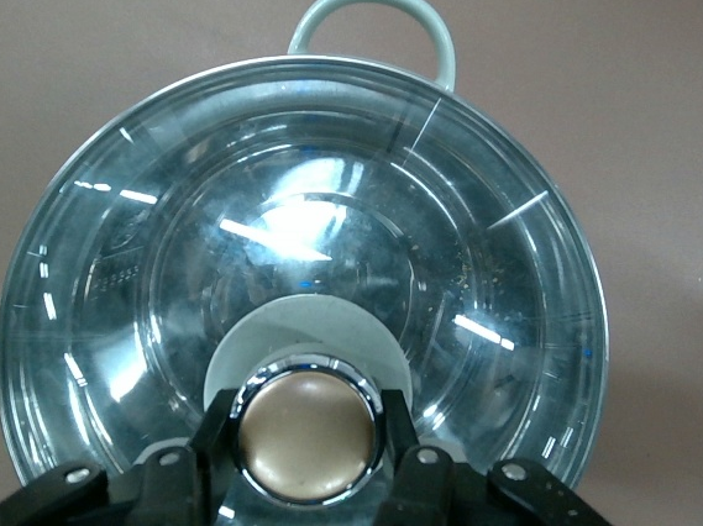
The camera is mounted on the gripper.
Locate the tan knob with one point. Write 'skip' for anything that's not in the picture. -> column 305, row 441
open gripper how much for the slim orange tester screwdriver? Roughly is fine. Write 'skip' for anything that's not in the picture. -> skip
